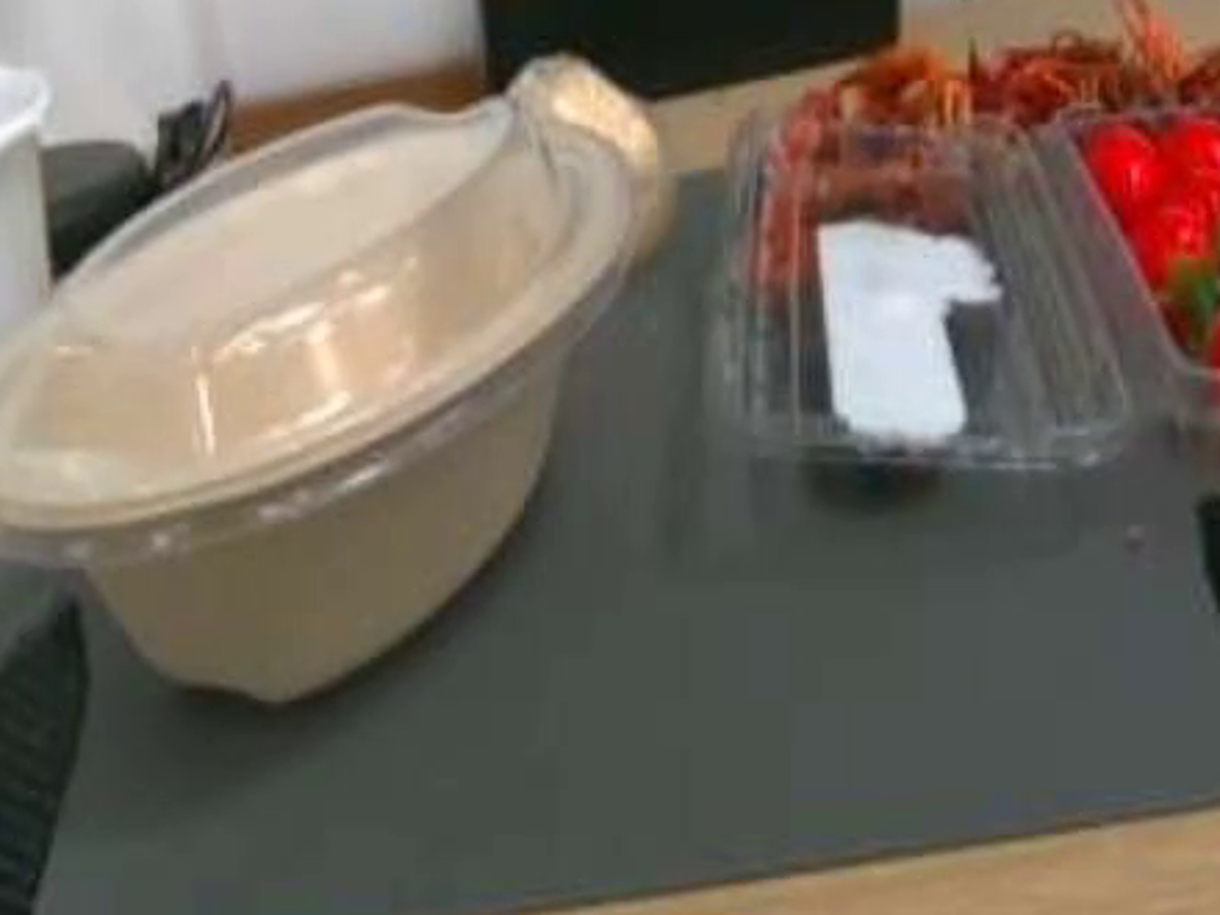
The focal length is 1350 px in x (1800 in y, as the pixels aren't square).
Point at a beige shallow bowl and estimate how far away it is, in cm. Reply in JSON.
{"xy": [270, 411], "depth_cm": 28.4}
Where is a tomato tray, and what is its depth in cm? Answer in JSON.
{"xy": [1074, 364], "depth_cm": 34.4}
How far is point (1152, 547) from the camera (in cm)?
31.4
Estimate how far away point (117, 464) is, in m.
0.277
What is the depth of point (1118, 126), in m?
0.462
